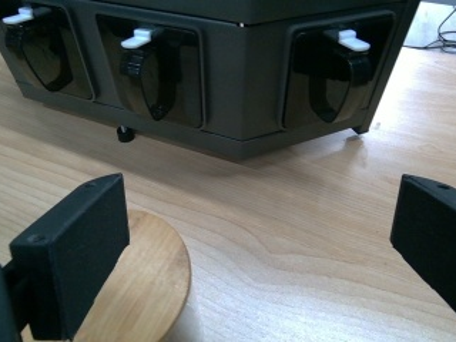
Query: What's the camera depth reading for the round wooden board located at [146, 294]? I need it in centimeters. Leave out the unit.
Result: 12.1
